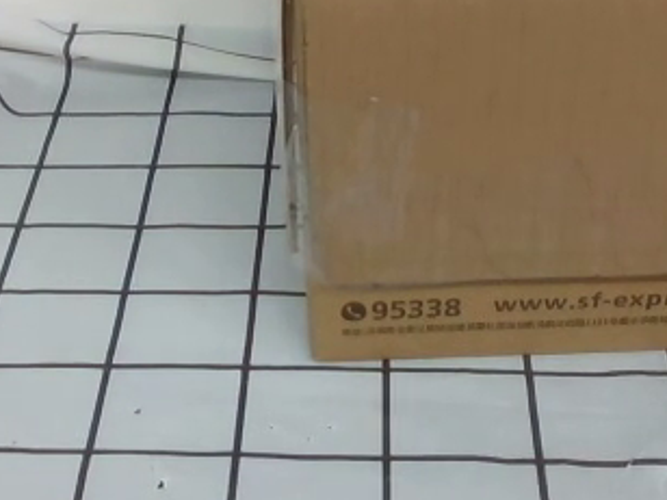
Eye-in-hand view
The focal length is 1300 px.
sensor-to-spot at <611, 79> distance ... 38.4 cm
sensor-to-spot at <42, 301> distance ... 50.2 cm
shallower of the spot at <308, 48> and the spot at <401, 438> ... the spot at <308, 48>
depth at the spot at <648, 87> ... 38.6 cm
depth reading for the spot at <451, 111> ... 39.0 cm
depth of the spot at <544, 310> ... 45.1 cm
